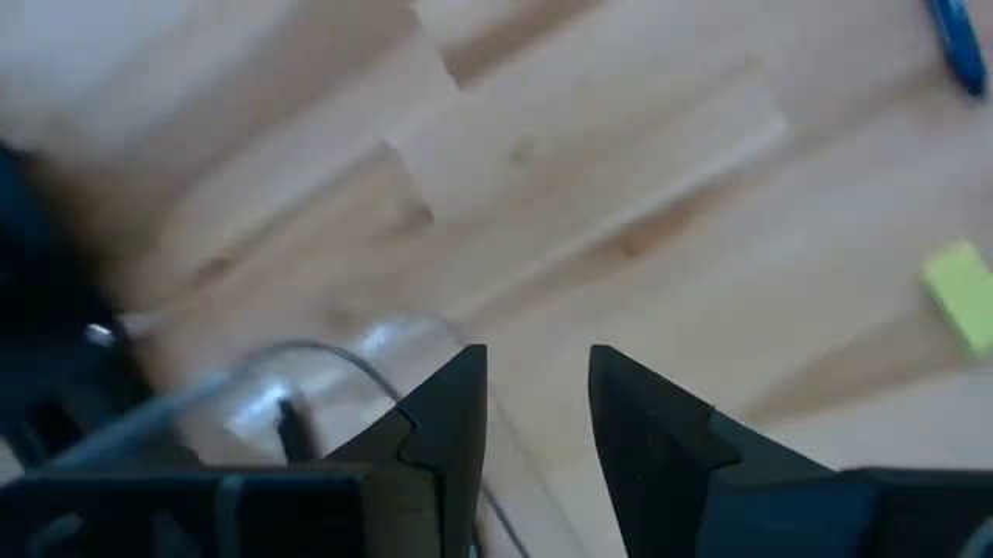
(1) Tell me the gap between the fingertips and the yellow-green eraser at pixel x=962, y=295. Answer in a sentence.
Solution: The yellow-green eraser at pixel x=962, y=295 is 8.6 inches away.
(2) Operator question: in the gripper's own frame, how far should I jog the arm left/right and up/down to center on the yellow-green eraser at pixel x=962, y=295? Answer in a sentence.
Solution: Go 7.4 inches to the right and 0.9 inches down.
